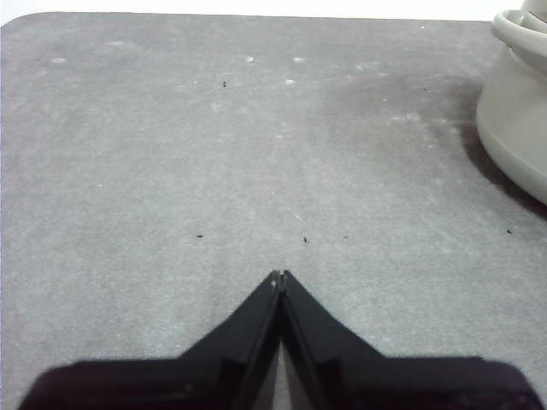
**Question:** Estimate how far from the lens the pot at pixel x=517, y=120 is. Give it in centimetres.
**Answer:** 28.4

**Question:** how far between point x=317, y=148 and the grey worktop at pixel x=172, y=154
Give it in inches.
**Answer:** 5.1

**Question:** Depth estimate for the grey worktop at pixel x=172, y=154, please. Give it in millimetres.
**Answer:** 338

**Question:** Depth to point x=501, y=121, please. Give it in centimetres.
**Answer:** 30.2

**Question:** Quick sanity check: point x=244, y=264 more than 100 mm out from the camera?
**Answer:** yes

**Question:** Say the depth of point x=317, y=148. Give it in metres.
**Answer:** 0.354

